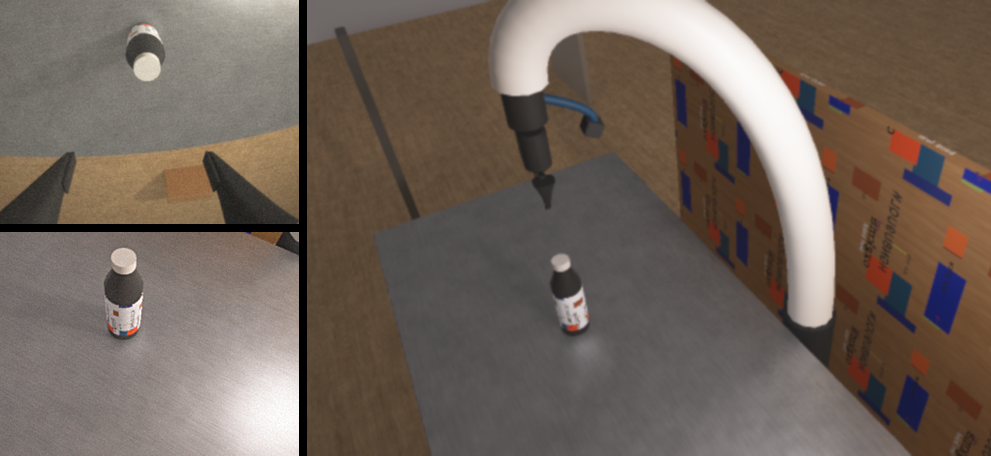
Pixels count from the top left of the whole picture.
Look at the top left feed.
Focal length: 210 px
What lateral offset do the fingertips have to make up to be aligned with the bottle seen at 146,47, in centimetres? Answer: 1.4 cm right
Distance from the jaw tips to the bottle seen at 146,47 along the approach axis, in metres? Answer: 0.156 m
